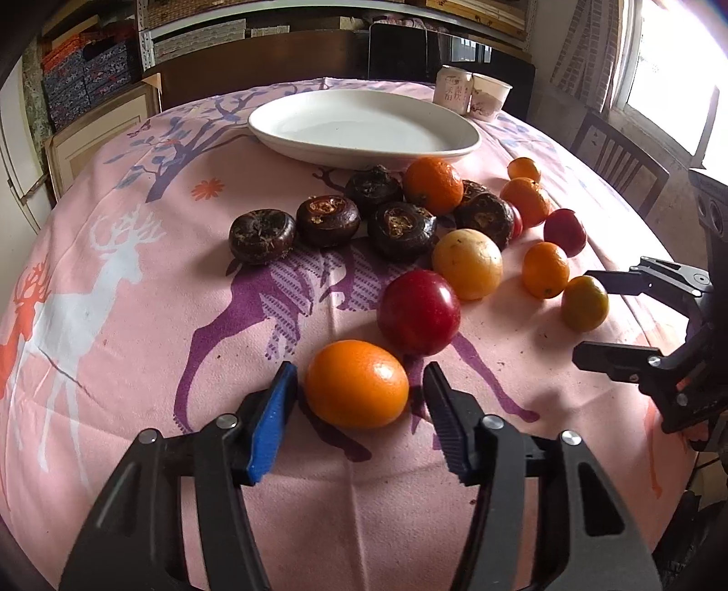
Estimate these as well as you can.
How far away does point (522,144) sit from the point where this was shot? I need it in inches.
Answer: About 13.3 in.
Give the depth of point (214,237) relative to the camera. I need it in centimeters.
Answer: About 17.6 cm.
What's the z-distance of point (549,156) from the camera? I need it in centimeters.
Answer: About 32.2 cm.
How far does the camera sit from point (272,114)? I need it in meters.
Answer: About 0.271 m.
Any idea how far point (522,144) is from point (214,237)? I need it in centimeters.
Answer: About 44.3 cm.
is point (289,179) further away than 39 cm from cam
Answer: No.
